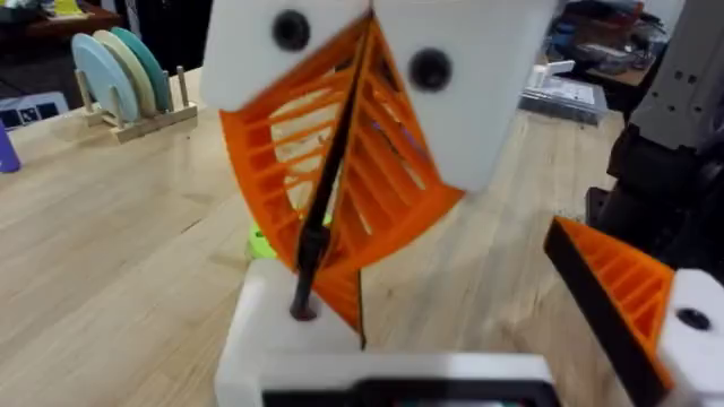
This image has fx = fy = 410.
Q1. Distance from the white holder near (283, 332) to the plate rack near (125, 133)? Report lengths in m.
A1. 0.514 m

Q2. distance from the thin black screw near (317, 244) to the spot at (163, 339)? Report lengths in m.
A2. 0.229 m

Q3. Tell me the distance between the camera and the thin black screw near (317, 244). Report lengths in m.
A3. 0.149 m

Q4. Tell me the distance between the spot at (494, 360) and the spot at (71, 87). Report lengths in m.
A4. 1.768 m

